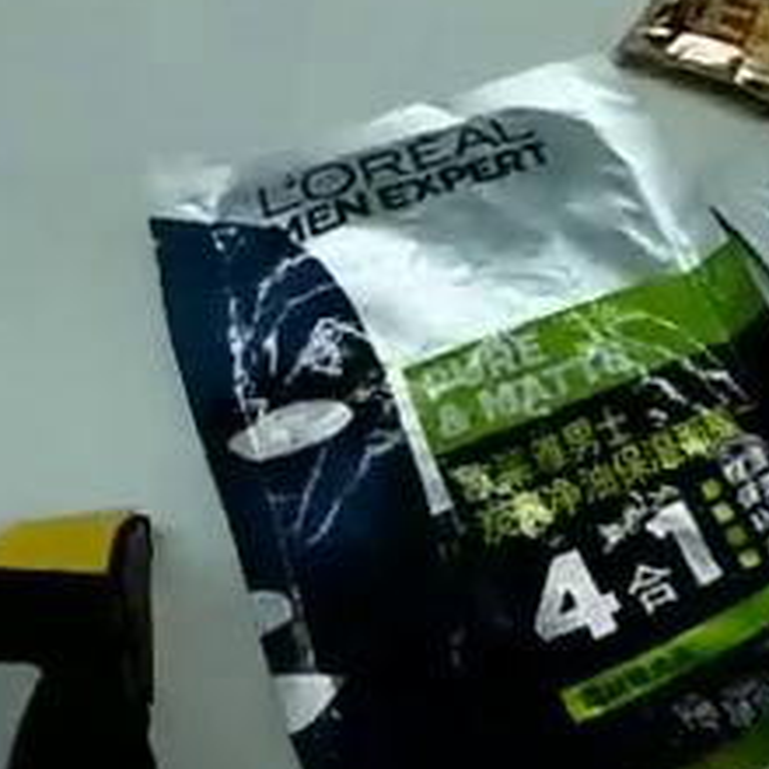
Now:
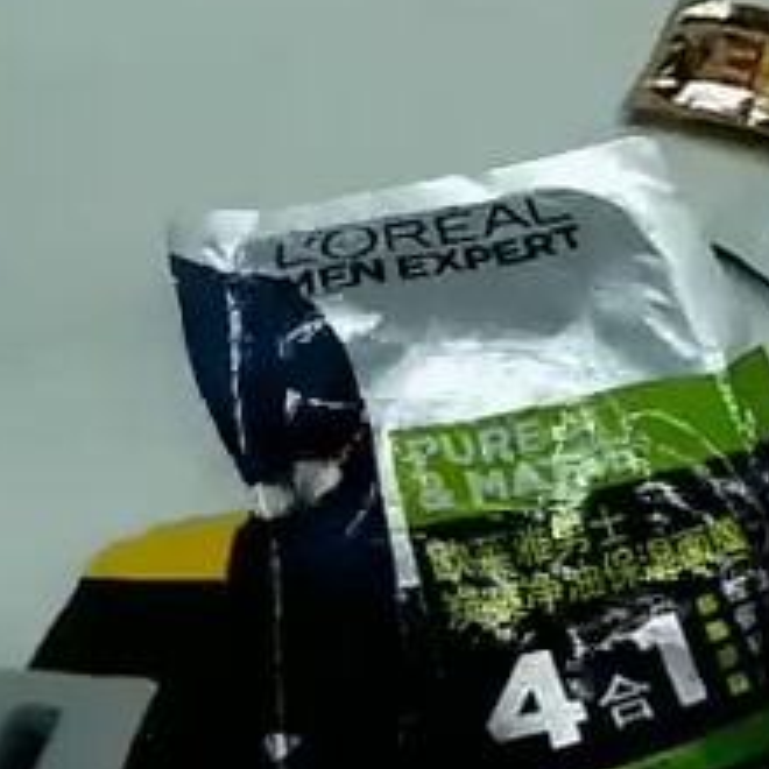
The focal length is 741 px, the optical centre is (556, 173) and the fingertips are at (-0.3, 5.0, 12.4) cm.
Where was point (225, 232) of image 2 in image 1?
[205, 188]
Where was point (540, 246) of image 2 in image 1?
[510, 163]
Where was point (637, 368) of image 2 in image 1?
[619, 274]
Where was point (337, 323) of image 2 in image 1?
[330, 264]
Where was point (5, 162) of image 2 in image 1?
out of view
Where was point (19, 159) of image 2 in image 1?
[11, 63]
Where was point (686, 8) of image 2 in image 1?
out of view
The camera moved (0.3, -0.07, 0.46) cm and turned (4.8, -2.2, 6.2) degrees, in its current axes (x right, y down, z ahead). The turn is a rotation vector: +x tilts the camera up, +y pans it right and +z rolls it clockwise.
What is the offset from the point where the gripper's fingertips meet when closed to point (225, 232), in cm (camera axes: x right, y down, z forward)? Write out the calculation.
In image 1: (205, 188)
Lens distortion: too large to triangulate
Depth ≈ 16.5 cm
Right of the camera ≈ -8.0 cm
Down from the camera ≈ 1.4 cm
From the fingertips = (right, down, depth) - fingertips = (-8.0, 1.4, 16.5) - (-0.3, 5.0, 12.4) = (-7.7, -3.6, 4.1) cm
Between the fingers? no
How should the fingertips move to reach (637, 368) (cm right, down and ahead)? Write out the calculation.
In image 1: (619, 274)
Lens distortion: too large to triangulate
Depth ≈ 13.6 cm
Right of the camera = (x - centre x) × depth / focal length = (637 - 556) × 13.6 / 741 = 1.5 cm
Down from the camera = (y - centre y) × depth / focal length = (368 - 173) × 13.6 / 741 = 3.6 cm
From the fingertips = (right, down, depth) - fingertips = (1.5, 3.6, 13.6) - (-0.3, 5.0, 12.4) = (1.8, -1.4, 1.2) cm
Between the fingers? maybe
